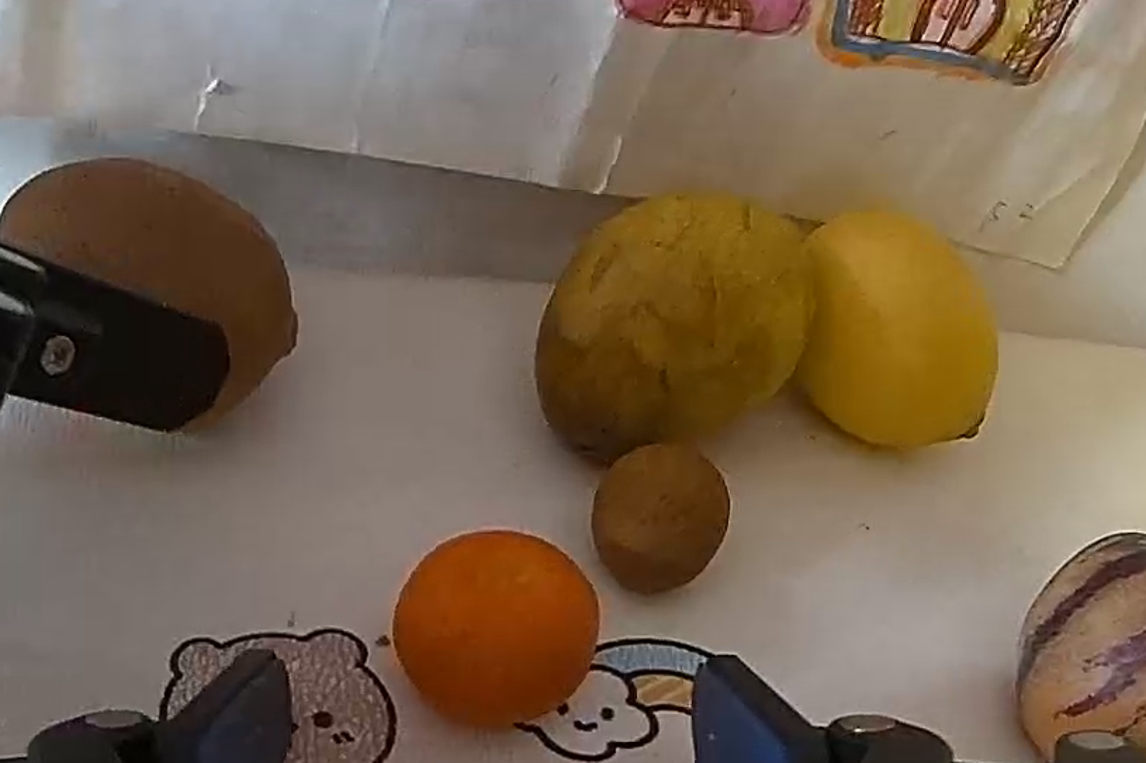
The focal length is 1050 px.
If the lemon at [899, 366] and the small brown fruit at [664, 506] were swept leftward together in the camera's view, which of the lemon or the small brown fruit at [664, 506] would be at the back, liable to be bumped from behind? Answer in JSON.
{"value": "the lemon"}
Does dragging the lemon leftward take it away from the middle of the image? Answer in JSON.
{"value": "no"}
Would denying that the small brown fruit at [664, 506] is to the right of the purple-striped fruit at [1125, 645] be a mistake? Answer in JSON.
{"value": "no"}
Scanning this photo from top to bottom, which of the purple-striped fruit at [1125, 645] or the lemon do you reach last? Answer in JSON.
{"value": "the purple-striped fruit"}
